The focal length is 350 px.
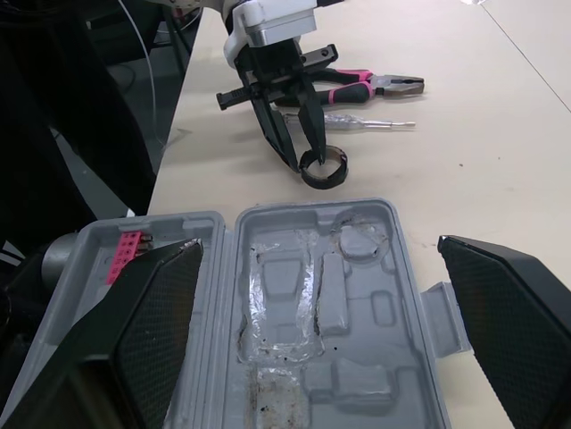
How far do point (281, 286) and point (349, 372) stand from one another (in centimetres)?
7.2

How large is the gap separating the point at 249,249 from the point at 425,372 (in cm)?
14.5

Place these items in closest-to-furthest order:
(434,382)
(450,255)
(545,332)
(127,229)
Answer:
1. (545,332)
2. (450,255)
3. (434,382)
4. (127,229)

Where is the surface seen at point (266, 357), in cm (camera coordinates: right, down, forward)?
(-1.3, 9.1, 22.2)

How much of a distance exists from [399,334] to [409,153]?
0.180 metres

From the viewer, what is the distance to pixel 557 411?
61mm

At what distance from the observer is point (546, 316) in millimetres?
61

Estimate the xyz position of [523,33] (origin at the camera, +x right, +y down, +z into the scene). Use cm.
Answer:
(29.7, -22.6, 43.9)

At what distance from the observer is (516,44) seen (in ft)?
1.399

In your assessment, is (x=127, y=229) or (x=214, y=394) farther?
(x=127, y=229)

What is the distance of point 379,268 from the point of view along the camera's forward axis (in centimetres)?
25.1

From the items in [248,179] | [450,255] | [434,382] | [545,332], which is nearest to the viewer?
[545,332]

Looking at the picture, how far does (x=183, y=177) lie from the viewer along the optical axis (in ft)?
1.131

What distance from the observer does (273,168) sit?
337mm

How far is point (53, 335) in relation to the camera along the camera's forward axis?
24.2 cm

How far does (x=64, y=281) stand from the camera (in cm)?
26.1

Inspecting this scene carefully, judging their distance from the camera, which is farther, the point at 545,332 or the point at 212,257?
the point at 212,257

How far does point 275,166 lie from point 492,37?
0.340 m

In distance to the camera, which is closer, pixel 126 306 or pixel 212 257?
pixel 126 306

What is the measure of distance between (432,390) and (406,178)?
0.177m

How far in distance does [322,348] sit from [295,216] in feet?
0.341

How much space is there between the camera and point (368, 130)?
35.8 cm

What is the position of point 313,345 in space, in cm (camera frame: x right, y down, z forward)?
(1.7, 8.3, 22.4)
